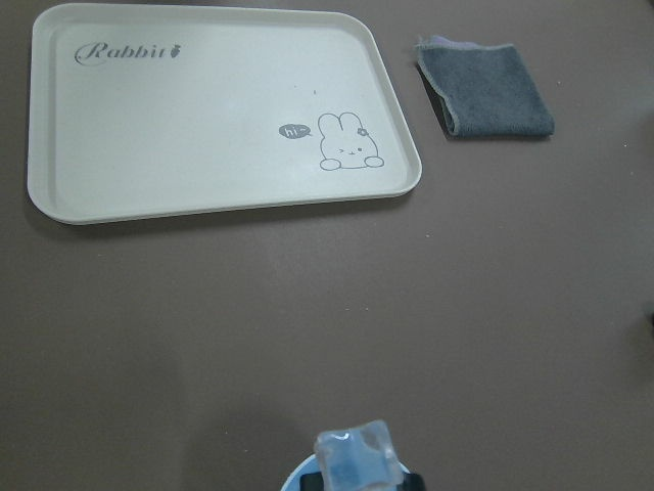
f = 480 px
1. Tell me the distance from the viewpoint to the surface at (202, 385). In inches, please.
12.1 in.
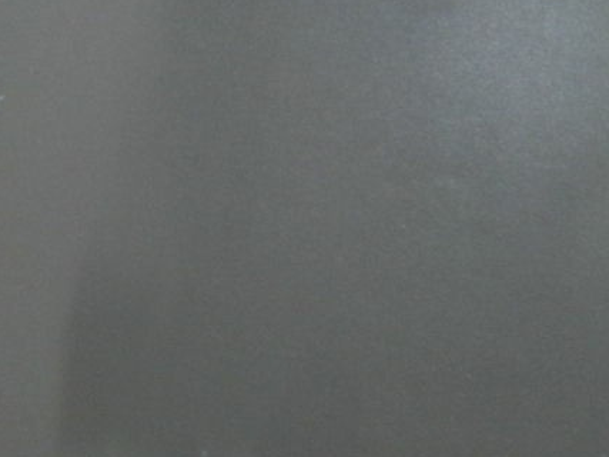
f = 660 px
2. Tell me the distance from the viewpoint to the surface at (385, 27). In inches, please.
8.0 in.
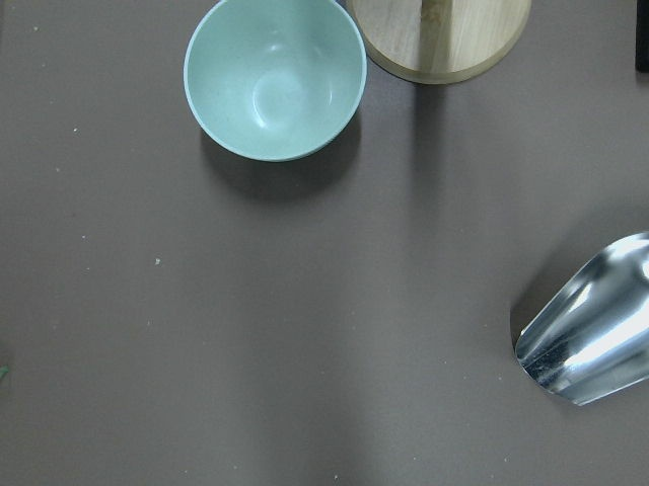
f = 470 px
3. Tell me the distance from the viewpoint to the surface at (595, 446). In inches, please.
14.2 in.
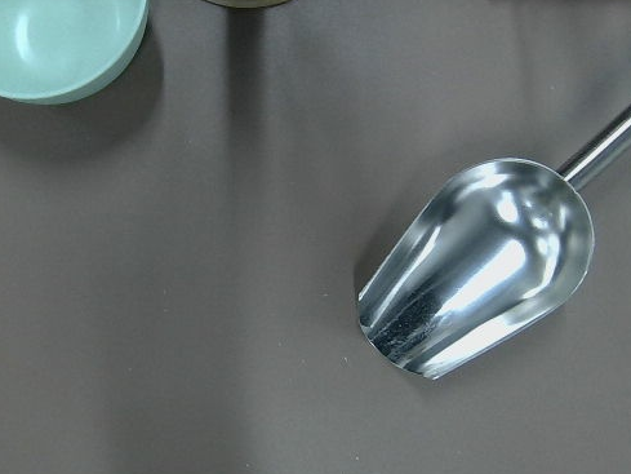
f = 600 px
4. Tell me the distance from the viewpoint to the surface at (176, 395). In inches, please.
14.8 in.
